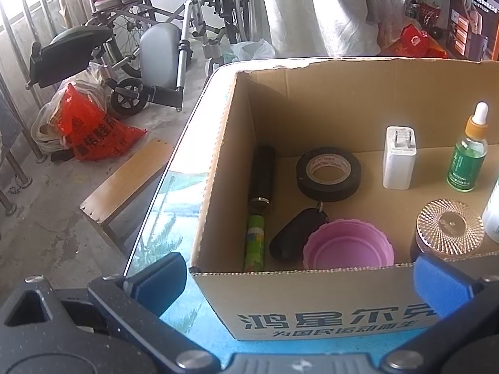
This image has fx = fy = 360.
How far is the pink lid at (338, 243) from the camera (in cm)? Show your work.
Physical span ≈ 7.1 cm
Opposite edges: (305, 245), (388, 242)
Span in pixels = sqrt((388 - 305)^2 + (245 - 242)^2) = 83 px
Depth = focal length * physical span / span in pixels = 360 * 7.1 / 83 = 30.8 cm
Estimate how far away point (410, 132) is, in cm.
35.8
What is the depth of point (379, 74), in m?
0.348
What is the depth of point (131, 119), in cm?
137.6
